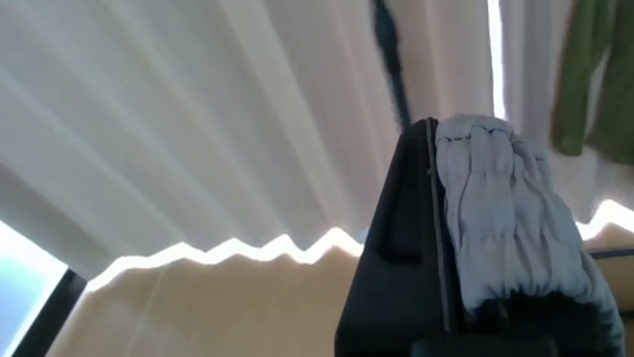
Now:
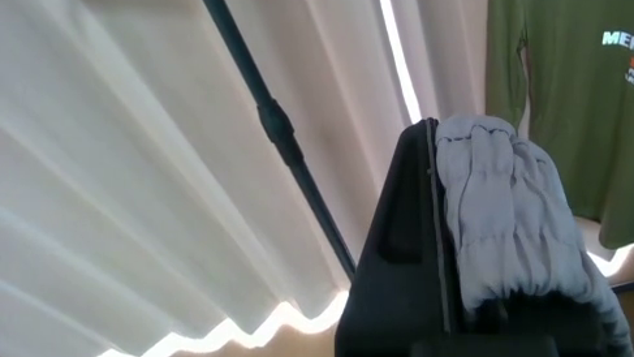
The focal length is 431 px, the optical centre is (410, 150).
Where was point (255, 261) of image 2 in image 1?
[318, 181]
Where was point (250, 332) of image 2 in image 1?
[303, 249]
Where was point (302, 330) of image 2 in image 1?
[351, 252]
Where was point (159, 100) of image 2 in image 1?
[267, 9]
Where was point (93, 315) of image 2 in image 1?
[169, 213]
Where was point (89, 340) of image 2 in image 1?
[166, 231]
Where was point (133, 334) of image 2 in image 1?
[202, 232]
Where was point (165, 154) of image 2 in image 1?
[258, 66]
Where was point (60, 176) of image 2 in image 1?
[166, 75]
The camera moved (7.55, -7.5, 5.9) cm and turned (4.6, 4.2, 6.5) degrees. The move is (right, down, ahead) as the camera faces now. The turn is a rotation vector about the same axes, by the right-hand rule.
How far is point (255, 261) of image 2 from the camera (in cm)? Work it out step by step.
Match in image 1: (318, 181)
Lens distortion: small
Corrected for the turn = (318, 181) rotated by (-4.6, -4.2, -6.5) degrees = (290, 229)
Disparity in x = 290 − 255 = 35 px
Pixels from centre = 290 − 410 = -120 px
Depth = (focal length × move right − pixels from centre × move ahead) / disparity = (431 × 7.55 − (-120) × 5.9) / 35 = (3254.05 − (-708)) / 35 = 3962.05 / 35 = 113.2 cm
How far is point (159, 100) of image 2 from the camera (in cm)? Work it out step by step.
Match in image 1: (267, 9)
Lens distortion: small
Corrected for the turn = (267, 9) rotated by (-4.6, -4.2, -6.5) degrees = (221, 62)
Disparity in x = 221 − 159 = 62 px
Pixels from centre = 221 − 410 = -189 px
Depth = (focal length × move right − pixels from centre × move ahead) / disparity = (431 × 7.55 − (-189) × 5.9) / 62 = (3254.05 − (-1115.1)) / 62 = 4369.15 / 62 = 70.5 cm
